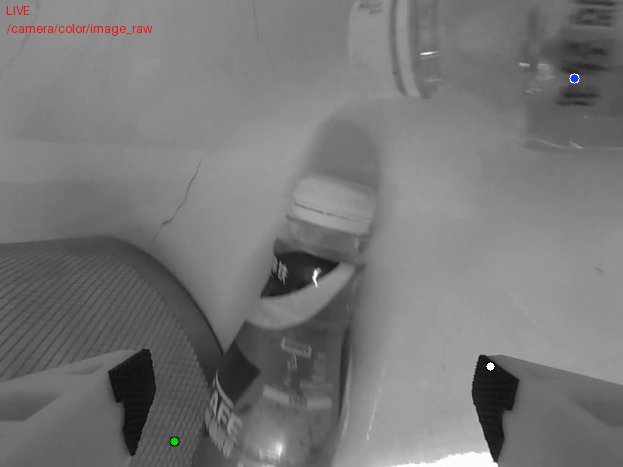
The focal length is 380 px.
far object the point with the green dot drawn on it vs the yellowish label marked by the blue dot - the point with the green dot drawn on it
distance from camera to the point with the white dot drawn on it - 0.09 metres
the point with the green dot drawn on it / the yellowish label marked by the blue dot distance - 0.20 metres
